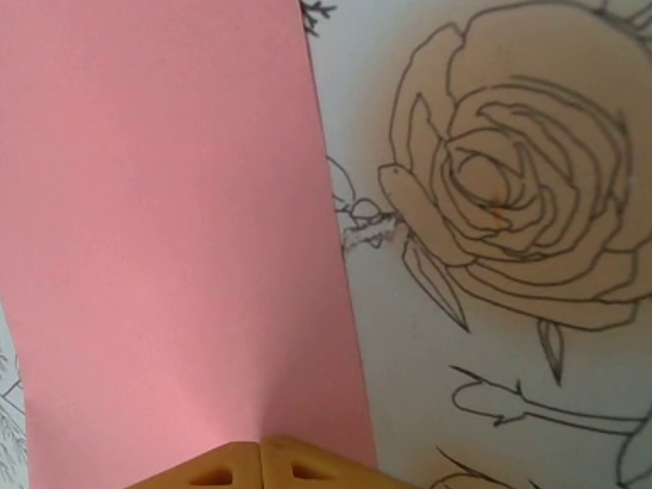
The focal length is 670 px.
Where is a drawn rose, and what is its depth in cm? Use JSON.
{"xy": [573, 148], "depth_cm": 4.9}
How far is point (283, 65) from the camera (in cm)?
6.6
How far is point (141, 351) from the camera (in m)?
0.107
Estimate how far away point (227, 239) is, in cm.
8.1
